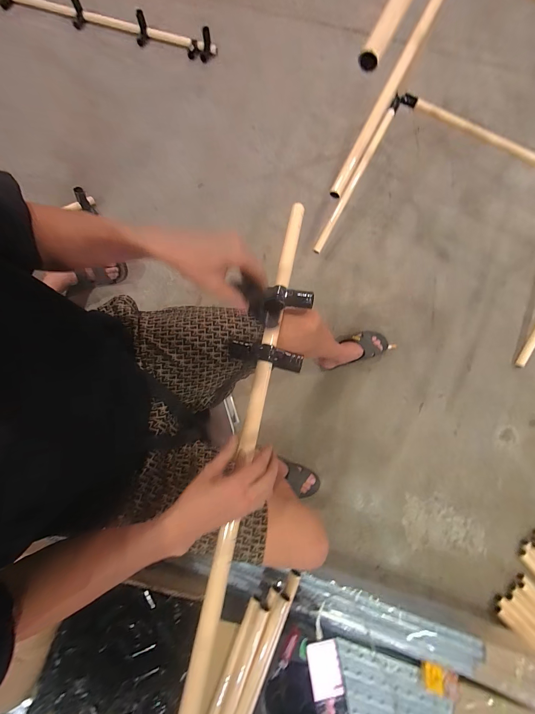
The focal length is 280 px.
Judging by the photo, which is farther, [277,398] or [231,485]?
[277,398]

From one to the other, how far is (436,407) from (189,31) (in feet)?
6.238

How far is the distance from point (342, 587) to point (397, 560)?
0.831ft

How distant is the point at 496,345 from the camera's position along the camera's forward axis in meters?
1.004

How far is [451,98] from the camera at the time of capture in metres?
1.293

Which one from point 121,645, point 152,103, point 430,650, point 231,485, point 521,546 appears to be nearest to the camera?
point 231,485

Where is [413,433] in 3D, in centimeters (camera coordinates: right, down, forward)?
(50.8, 26.5, 98.1)

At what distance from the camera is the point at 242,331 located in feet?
1.719

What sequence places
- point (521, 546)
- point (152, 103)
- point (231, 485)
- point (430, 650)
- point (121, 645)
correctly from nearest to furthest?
1. point (231, 485)
2. point (121, 645)
3. point (430, 650)
4. point (521, 546)
5. point (152, 103)

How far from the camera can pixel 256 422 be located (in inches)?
18.17

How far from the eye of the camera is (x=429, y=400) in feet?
3.310

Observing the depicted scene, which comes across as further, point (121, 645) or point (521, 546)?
point (521, 546)

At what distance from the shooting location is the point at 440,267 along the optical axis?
1084 millimetres

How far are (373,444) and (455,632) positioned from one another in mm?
484

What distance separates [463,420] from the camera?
0.997 m

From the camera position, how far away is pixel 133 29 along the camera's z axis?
46.94 inches

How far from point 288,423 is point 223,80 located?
4.867 ft

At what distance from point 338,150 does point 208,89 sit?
626mm

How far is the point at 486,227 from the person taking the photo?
3.633ft

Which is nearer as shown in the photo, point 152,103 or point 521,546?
point 521,546

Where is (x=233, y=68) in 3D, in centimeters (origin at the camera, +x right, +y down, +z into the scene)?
(-14.8, -126.9, 123.9)

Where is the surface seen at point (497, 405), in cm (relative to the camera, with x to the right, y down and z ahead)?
(80.2, 16.8, 98.1)

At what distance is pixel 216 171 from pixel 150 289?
620 mm
